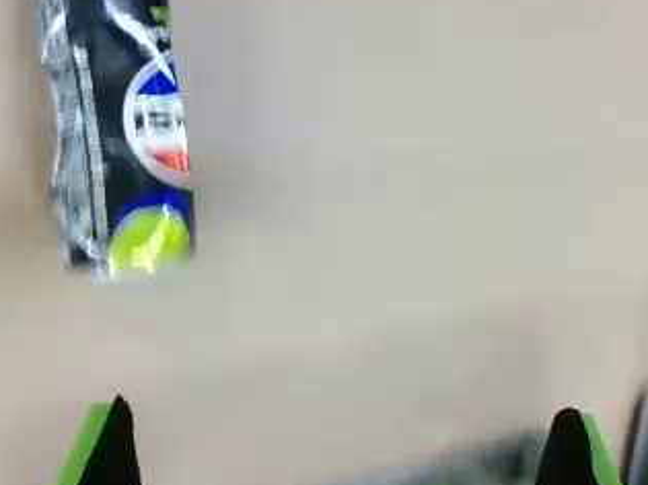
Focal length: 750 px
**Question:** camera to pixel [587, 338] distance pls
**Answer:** It's roughly 439 millimetres from the lens.

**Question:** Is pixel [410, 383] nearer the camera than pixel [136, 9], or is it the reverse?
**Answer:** Pixel [136, 9], by the look of it.

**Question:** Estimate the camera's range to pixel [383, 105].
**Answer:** 345 millimetres or so.

